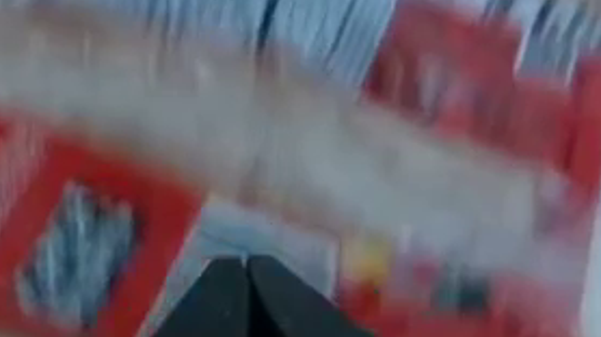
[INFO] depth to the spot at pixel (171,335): 7.5 cm
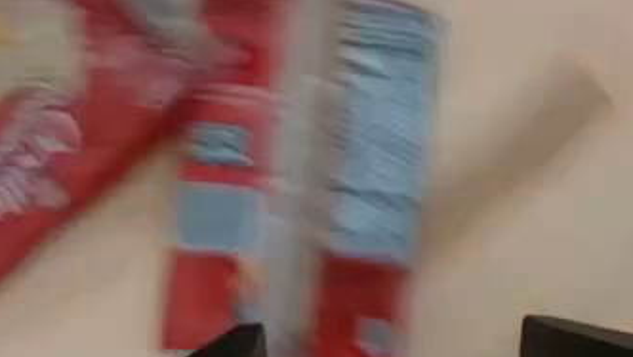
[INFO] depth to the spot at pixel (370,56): 30.3 cm
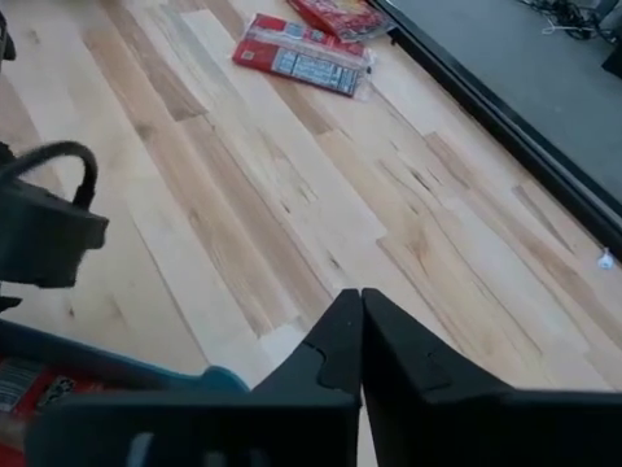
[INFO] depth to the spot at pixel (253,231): 41.4 cm
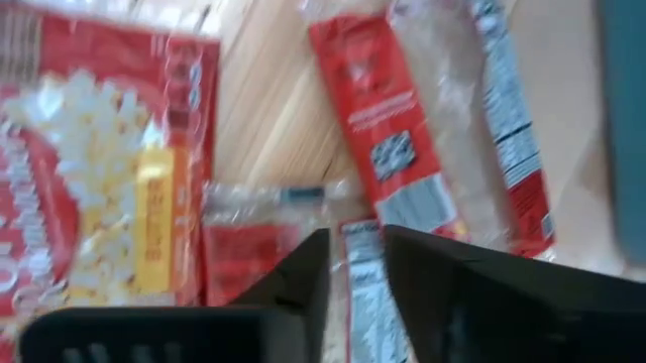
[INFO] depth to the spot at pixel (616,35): 19.6 cm
